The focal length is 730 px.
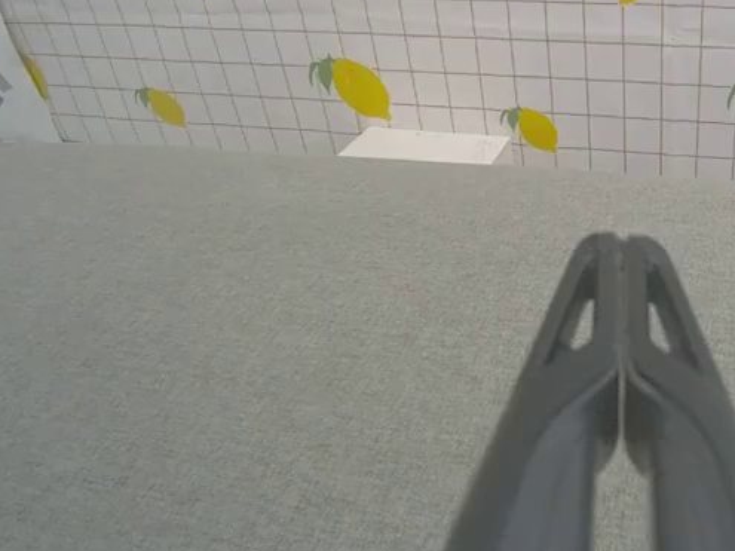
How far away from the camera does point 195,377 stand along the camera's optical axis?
0.338 m

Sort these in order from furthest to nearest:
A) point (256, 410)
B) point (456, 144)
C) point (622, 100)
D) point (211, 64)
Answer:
point (211, 64) > point (456, 144) > point (622, 100) > point (256, 410)

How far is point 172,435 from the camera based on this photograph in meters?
0.313

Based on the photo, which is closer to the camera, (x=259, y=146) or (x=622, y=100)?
(x=622, y=100)

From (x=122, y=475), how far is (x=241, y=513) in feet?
0.174

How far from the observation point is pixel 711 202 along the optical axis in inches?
14.90

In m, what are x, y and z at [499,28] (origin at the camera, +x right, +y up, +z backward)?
(0.161, 0.315, -0.912)

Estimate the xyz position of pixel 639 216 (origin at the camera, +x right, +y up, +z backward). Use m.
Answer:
(0.144, 0.030, -0.378)

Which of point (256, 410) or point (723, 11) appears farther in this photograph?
point (723, 11)

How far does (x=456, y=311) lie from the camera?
33.6 centimetres

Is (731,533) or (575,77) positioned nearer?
(731,533)

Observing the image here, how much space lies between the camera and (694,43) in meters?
0.800

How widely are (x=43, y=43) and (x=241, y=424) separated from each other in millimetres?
1156

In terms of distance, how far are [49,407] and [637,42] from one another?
74.1 centimetres

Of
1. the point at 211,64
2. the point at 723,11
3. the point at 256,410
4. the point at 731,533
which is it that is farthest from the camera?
the point at 211,64

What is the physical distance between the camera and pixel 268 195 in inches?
18.83

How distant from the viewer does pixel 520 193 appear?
0.426m

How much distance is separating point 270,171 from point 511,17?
51.6 cm

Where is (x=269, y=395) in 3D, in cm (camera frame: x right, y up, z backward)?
(-3.5, -4.7, -31.9)

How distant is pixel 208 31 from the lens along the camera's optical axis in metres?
1.131

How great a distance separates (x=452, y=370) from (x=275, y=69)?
893 mm

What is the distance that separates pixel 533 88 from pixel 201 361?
709mm

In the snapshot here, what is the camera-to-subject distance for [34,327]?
397mm
